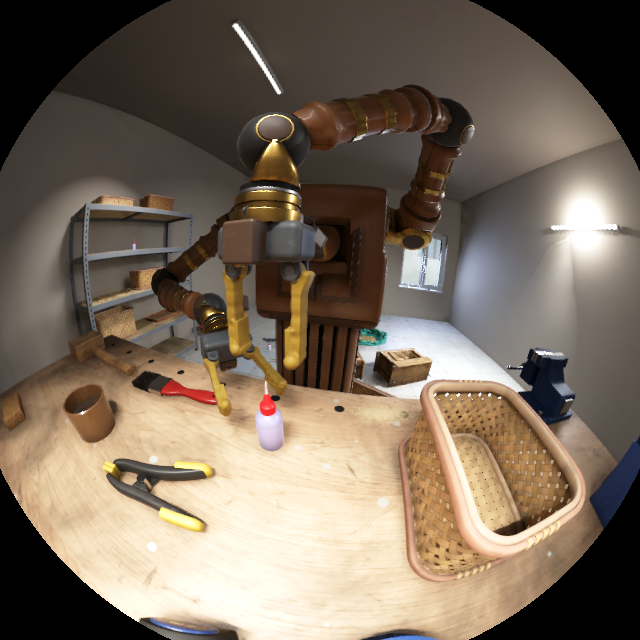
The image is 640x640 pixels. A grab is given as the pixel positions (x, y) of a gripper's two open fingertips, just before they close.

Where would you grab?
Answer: [[242, 411], [293, 413]]

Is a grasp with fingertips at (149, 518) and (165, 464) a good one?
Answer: Yes

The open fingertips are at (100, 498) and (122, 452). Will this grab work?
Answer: No

